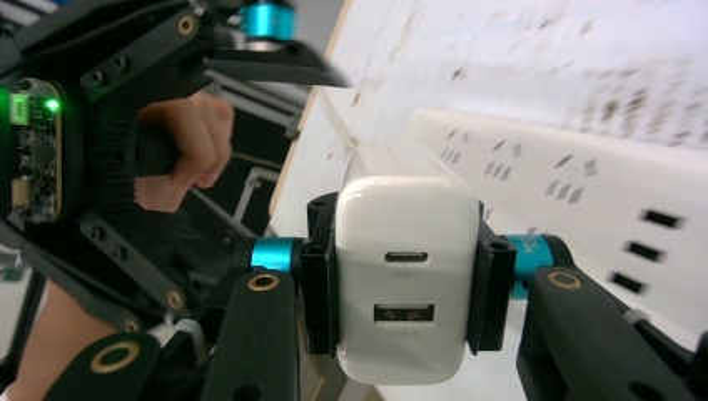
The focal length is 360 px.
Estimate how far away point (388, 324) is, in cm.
8.4
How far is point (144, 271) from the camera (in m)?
0.123
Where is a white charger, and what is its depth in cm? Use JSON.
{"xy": [406, 279], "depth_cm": 8.1}
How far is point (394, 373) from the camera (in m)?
0.087
